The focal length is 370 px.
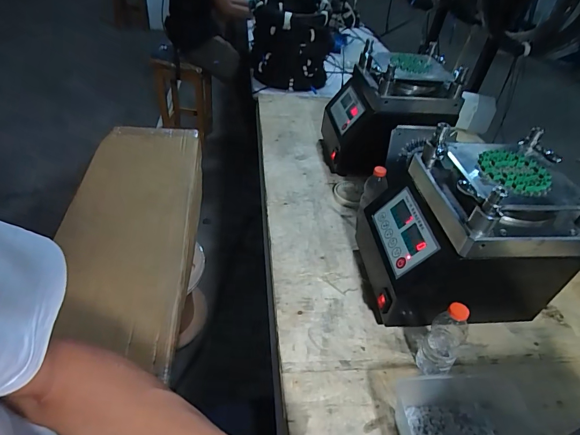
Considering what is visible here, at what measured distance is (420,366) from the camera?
23.38 inches

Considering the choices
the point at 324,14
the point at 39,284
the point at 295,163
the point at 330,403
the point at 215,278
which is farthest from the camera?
the point at 215,278

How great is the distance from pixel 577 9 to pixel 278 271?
1211mm

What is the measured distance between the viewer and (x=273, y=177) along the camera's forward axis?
96.7 cm

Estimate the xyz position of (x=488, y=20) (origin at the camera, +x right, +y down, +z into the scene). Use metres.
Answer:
(0.653, -0.652, 1.208)

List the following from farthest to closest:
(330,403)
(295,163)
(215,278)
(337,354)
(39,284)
(215,278), (295,163), (337,354), (330,403), (39,284)

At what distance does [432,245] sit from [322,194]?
0.41m

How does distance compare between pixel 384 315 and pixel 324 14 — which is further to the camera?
pixel 324 14

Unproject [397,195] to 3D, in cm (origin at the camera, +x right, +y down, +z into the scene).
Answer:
(19.6, -4.0, 66.8)

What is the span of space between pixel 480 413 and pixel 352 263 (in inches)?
13.00

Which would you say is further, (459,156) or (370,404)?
(459,156)

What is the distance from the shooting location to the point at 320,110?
129.4cm

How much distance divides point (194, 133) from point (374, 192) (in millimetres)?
833

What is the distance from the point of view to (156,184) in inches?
45.08

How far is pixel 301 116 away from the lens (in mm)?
1269

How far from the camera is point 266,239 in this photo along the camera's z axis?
2.630 feet

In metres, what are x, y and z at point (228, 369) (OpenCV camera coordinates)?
(-0.237, 0.590, 1.415)

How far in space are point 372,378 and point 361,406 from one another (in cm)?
4.9

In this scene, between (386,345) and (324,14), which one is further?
(324,14)

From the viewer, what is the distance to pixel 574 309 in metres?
0.72

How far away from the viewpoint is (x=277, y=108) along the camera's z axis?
1282mm

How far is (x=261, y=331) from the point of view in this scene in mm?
1470

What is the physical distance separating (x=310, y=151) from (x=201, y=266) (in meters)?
0.59
